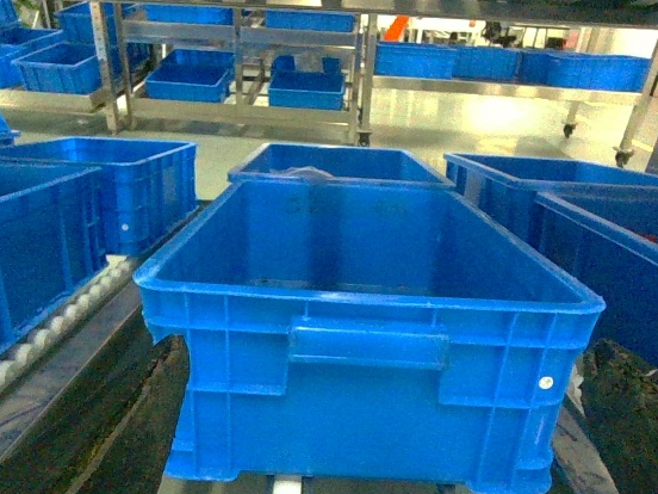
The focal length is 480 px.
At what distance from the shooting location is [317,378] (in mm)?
332

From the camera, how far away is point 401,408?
342 mm

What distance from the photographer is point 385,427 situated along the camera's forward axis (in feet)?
1.14

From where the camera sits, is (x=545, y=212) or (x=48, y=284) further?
(x=545, y=212)

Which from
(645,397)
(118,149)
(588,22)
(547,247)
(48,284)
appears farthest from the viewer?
(118,149)

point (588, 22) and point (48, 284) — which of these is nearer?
point (48, 284)

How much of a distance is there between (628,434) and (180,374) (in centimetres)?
8.6

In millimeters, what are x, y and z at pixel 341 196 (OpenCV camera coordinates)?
(18, -76, 728)

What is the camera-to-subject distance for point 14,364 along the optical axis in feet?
1.68

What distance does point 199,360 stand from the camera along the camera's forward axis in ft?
1.07

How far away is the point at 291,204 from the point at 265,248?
0.265 feet

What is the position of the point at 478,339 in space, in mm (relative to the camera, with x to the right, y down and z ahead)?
(100, 62, 320)

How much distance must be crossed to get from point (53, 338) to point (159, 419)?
1.943ft

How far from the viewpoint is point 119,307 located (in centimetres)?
61.0

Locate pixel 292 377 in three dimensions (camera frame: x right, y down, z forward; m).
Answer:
(-0.026, 0.092, 0.332)

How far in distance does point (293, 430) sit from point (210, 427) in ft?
0.20

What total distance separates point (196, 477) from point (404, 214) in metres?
0.49

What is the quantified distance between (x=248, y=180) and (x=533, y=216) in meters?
0.45

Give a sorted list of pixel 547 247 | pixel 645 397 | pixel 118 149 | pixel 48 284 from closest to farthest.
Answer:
pixel 645 397 → pixel 48 284 → pixel 547 247 → pixel 118 149

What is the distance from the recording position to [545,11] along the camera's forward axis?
95.4cm

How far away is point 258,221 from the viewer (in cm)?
73.1

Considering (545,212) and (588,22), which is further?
(588,22)

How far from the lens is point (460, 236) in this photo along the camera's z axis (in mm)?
638
